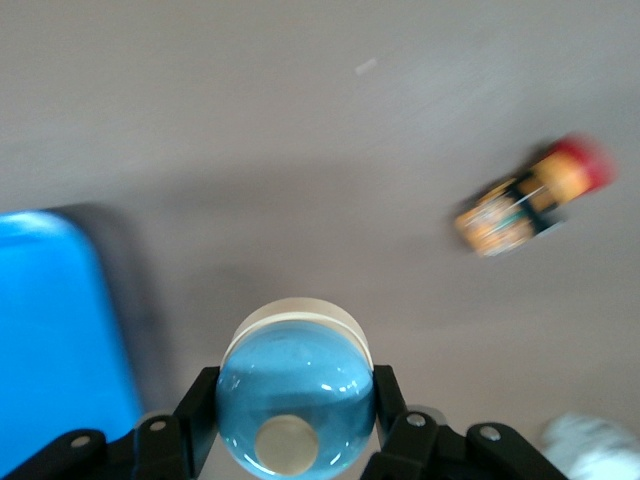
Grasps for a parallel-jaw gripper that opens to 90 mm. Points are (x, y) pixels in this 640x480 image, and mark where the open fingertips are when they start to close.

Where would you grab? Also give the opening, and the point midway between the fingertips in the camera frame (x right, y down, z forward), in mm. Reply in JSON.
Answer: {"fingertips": [[509, 150], [525, 246]], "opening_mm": 63, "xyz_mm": [124, -26, 245]}

